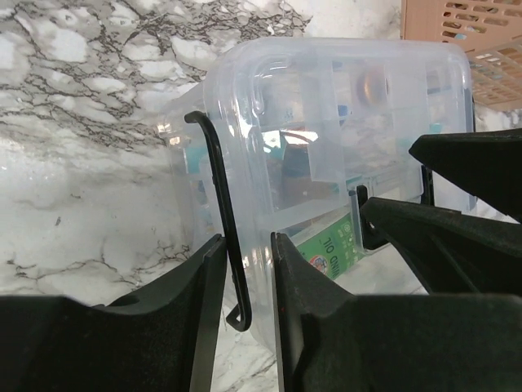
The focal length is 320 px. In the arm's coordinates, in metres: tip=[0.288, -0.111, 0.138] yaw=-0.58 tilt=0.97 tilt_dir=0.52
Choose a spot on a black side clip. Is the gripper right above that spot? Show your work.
Black side clip: pixel (241, 309)
Going straight down, the gripper lands at: (247, 239)
Error right in the image ~ -0.003 m
Error up in the image ~ -0.034 m
Image right, in the arm's axes = (cos(yaw), sin(yaw)) = (cos(-0.58), sin(-0.58)) = (0.836, -0.548)
Image up, in the arm's axes = (-sin(yaw), cos(yaw)) = (0.548, 0.836)
Move = error right * image right + error up * image up = -0.003 * (0.836, -0.548) + (-0.034) * (0.548, 0.836) = (-0.021, -0.027) m
New position = tip + move = (0.288, -0.111) + (-0.021, -0.027) = (0.267, -0.138) m
Distance to move = sqrt((-0.021)**2 + (-0.027)**2) = 0.034 m
Lined up (within 0.02 m)? 0.034 >= 0.02, so no
